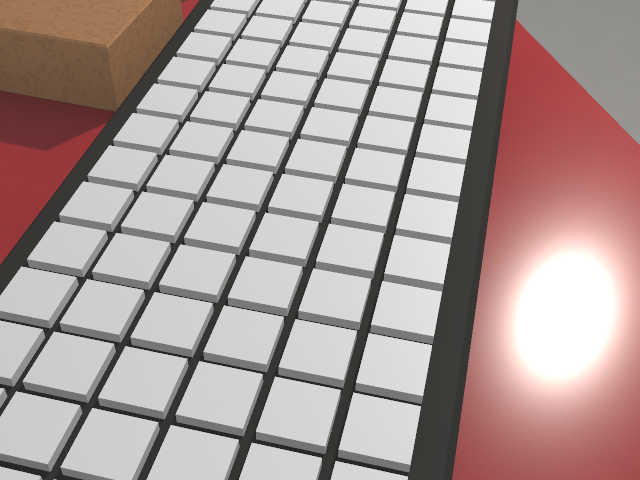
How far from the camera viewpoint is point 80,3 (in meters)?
0.314

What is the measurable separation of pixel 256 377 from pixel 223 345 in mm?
13

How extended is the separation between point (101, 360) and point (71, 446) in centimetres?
2.3

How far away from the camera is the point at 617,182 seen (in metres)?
0.287

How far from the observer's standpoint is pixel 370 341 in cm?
20.8

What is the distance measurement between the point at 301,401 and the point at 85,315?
0.061 metres

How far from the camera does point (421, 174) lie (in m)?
0.258

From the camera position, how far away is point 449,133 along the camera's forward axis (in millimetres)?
275

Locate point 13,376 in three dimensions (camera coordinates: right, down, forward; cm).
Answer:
(-7.2, 3.2, 19.9)

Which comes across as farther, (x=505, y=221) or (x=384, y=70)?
(x=384, y=70)

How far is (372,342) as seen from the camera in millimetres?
208

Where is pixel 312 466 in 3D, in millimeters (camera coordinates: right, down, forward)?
(-2, 49, 182)

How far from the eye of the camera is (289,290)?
0.221 meters

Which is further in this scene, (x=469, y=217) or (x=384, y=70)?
(x=384, y=70)

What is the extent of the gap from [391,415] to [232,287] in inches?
2.21

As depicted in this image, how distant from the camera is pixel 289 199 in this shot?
24.8 cm

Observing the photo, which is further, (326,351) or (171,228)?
(171,228)
